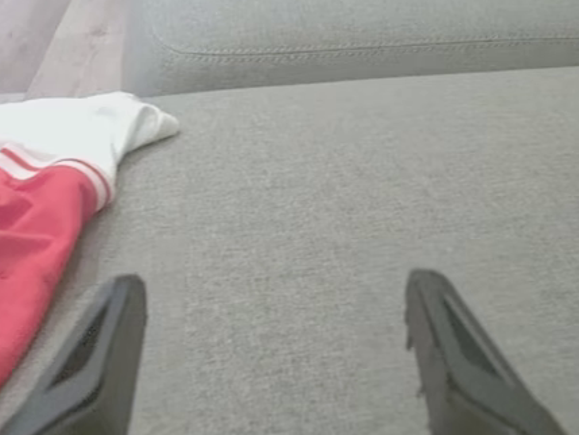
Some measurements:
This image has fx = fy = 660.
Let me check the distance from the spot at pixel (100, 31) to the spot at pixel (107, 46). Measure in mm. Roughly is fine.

approx. 116 millimeters

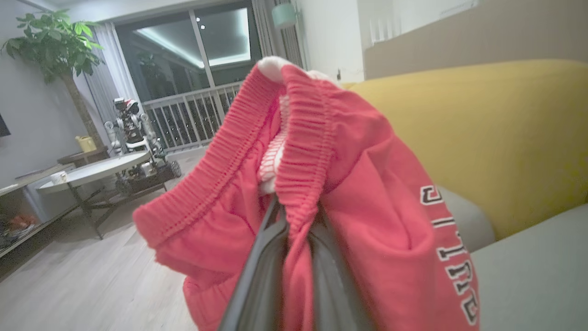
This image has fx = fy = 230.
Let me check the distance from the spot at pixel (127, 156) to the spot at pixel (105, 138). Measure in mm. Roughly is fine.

approx. 1143 millimeters

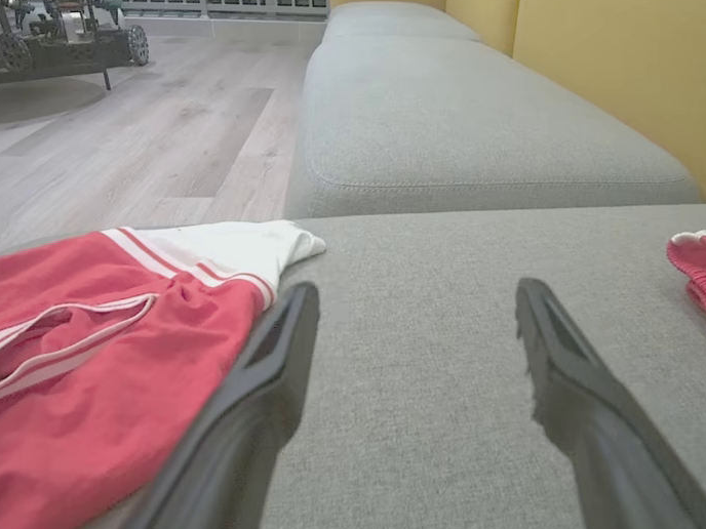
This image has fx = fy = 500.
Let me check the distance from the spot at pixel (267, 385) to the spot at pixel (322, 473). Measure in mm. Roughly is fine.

approx. 157 millimeters

